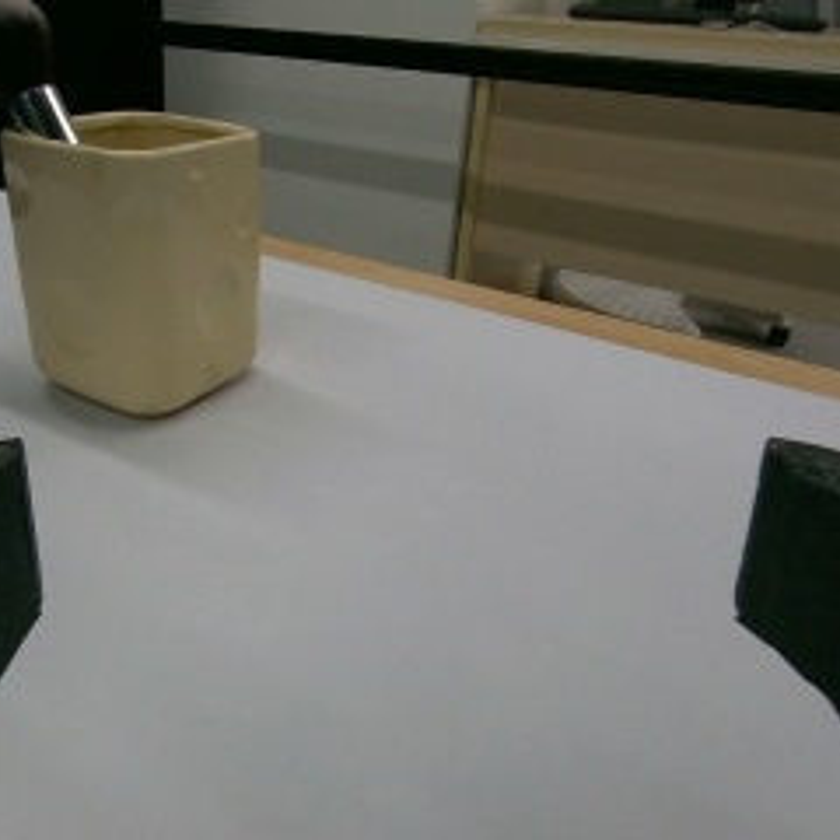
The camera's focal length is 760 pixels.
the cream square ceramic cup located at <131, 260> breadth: 96 mm
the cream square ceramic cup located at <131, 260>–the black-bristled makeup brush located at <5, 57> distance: 90 mm
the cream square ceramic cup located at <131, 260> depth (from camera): 278 mm
